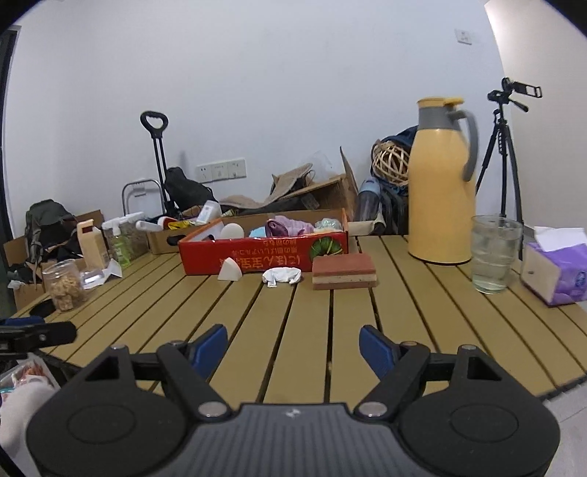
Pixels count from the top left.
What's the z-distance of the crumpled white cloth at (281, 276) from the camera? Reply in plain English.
Roughly 0.463 m from the viewpoint.
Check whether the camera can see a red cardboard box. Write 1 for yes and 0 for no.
1
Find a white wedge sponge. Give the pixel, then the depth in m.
(229, 274), 0.480 m
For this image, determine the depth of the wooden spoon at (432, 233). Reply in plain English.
I can't spot any wooden spoon.
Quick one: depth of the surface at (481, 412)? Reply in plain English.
About 0.046 m.
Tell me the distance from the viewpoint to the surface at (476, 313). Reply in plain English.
The camera is 0.296 m from the surface at (476, 313).
